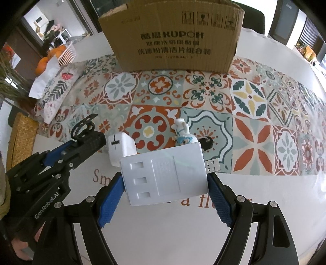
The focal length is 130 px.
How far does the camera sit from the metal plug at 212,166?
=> Approx. 0.104 meters.
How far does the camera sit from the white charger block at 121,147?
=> Approx. 0.157 meters.
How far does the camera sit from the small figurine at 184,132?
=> Approx. 0.175 meters.
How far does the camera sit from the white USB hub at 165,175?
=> Approx. 0.104 meters.
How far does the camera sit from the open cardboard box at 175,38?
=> Approx. 0.156 meters.
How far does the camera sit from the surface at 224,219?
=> Approx. 0.067 meters.
